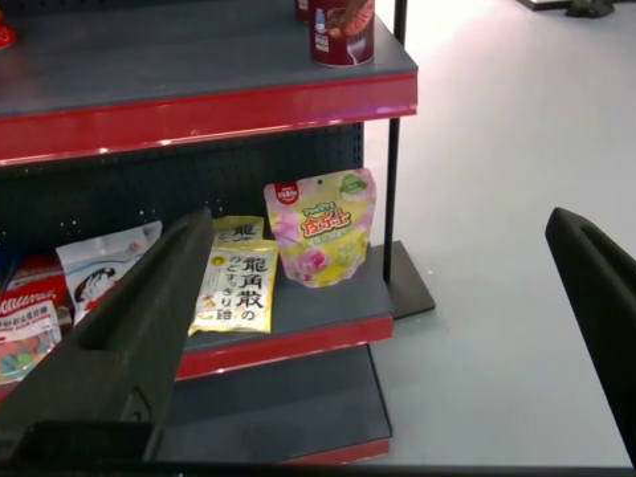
- The surface at (431, 305) is how far from the camera?
- 1.325m.
- what is distance between the surface at (431, 305) and the surface at (96, 245)
- 0.931m.
- Need depth of the surface at (537, 259) from the camera.
- 1.471m.
- What is the distance between the camera and the surface at (498, 376)?
- 1.179m.
- If I'm looking through this camera, how far away is the surface at (96, 245)?
- 0.790m.
- Which is the more faraway one, the surface at (363, 416) or the surface at (0, 69)?
- The surface at (363, 416).
